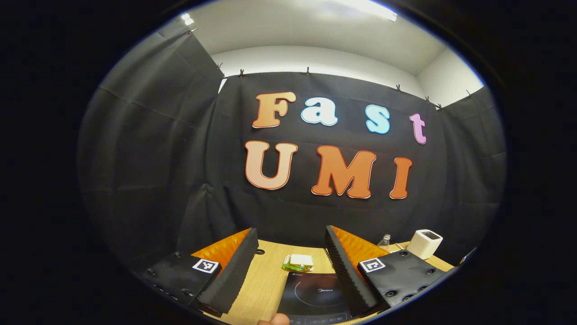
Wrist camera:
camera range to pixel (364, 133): 82.3 cm
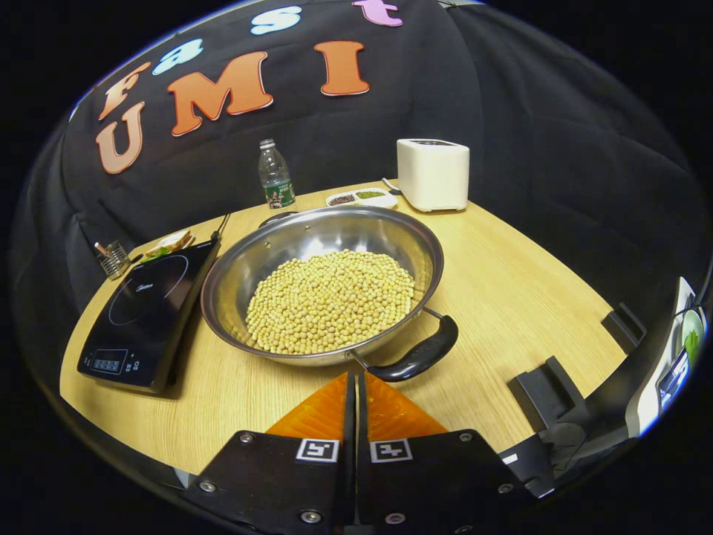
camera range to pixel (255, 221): 58.0 cm
